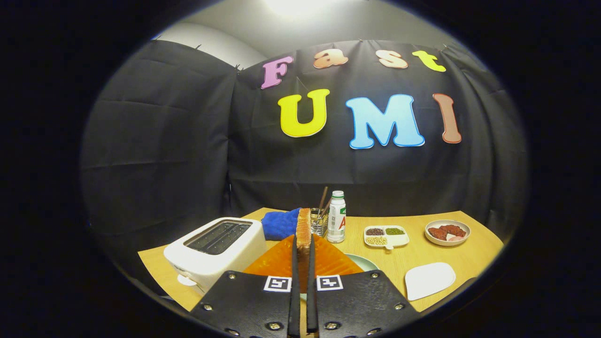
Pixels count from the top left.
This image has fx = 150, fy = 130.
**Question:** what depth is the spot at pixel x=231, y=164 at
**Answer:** ~1.028 m

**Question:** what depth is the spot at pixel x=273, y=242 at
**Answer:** ~0.494 m

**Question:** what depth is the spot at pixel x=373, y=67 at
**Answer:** ~0.582 m

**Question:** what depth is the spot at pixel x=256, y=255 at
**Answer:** ~0.243 m

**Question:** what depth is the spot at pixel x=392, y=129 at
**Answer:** ~0.588 m

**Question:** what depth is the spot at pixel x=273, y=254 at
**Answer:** ~0.101 m

